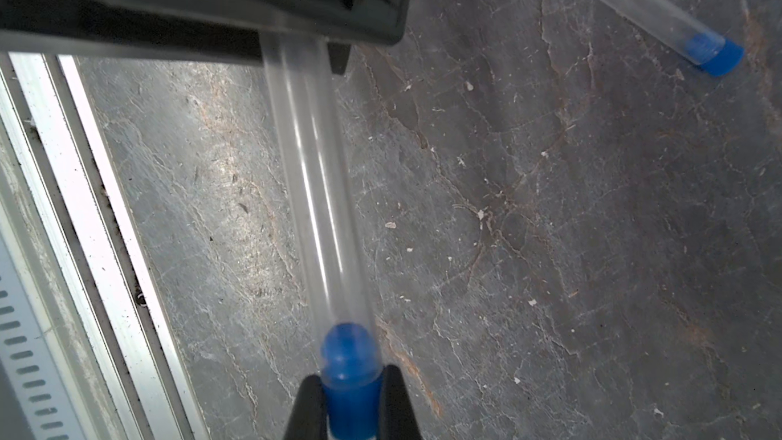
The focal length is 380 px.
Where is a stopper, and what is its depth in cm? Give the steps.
Location: (350, 386)
Edge pixels: (322, 382), (380, 382)
Apparent size = 380 − 322 = 58 px
Real size ≈ 1.3 cm
Depth = focal length × real size ÷ apparent size = 380 × 1.3 ÷ 58 = 8.5 cm
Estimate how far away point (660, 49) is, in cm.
21.1
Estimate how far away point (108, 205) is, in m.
0.251
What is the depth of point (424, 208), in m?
0.234
